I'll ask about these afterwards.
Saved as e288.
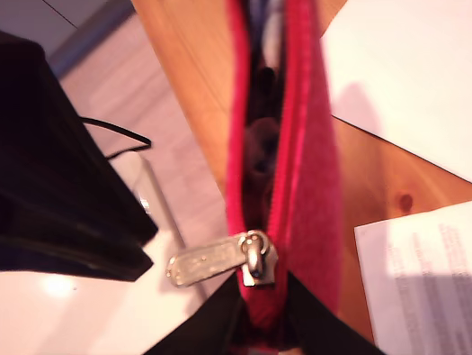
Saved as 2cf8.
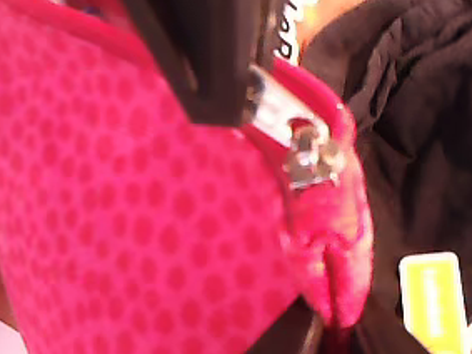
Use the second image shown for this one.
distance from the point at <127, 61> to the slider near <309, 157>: 2 in.
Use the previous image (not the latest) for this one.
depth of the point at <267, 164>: 5 in.
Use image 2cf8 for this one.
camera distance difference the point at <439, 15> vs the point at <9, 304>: 6 in.
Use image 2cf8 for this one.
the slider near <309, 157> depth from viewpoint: 5 in.
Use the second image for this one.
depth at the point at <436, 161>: 19 in.
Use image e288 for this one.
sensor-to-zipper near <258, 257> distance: 4 in.
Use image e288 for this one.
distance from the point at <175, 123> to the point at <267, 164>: 67 in.
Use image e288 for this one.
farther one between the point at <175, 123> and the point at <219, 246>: The point at <175, 123>.
